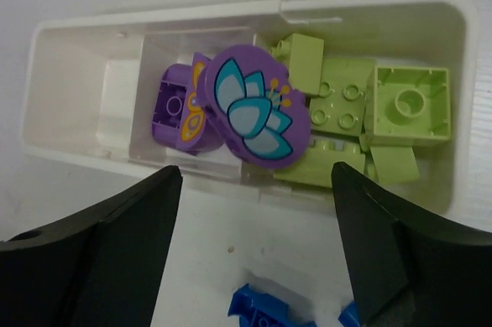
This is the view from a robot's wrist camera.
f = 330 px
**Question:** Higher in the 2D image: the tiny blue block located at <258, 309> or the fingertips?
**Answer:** The fingertips.

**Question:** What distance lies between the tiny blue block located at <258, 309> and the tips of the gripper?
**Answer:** 103 mm.

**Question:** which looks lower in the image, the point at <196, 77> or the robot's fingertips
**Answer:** The robot's fingertips.

